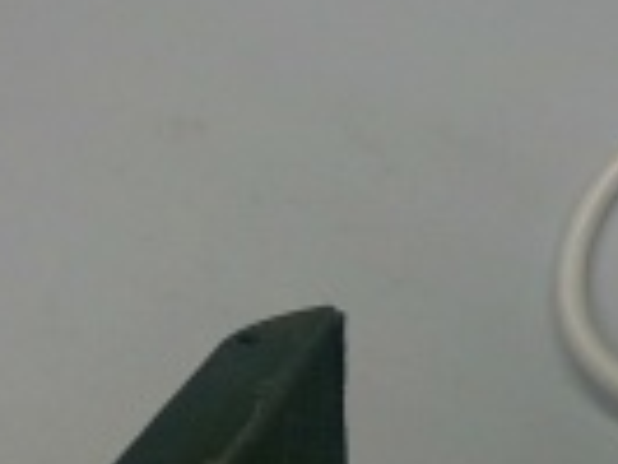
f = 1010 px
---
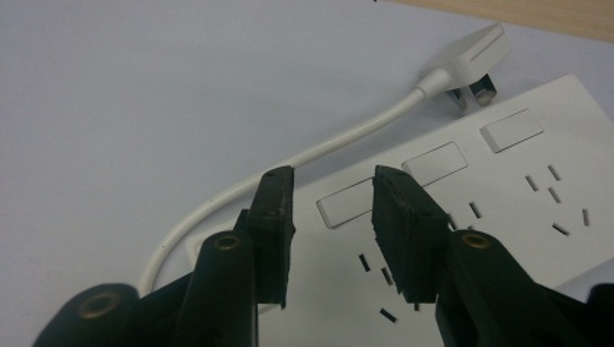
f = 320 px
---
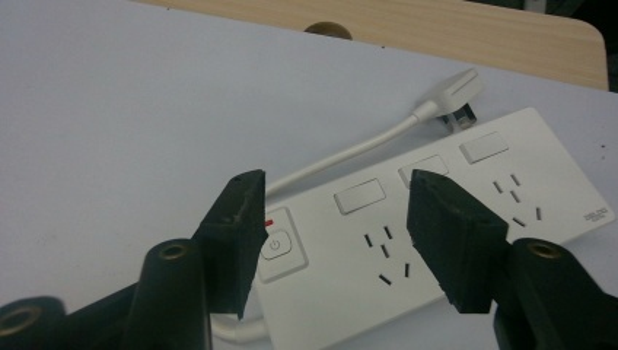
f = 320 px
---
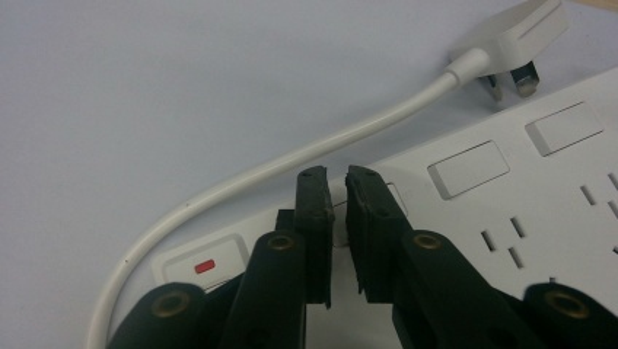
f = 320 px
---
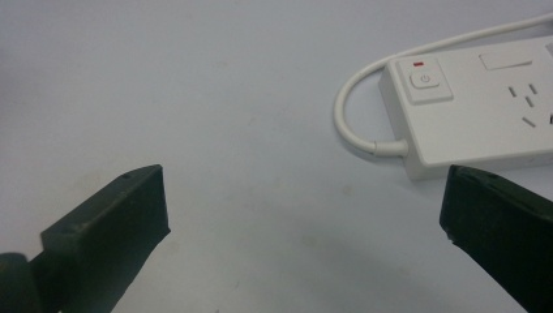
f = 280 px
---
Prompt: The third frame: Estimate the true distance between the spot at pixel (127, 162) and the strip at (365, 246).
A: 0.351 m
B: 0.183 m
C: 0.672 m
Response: B

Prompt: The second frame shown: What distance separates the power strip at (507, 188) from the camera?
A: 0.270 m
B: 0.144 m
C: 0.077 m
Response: B

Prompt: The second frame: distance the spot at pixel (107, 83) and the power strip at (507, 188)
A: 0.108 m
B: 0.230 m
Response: B

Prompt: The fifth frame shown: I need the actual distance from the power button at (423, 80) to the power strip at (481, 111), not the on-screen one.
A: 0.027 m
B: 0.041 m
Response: B

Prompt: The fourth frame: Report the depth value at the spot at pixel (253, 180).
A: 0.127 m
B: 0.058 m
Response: A

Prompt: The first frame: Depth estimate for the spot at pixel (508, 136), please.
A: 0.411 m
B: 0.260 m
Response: B

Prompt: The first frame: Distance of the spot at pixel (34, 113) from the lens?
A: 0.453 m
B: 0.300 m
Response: B

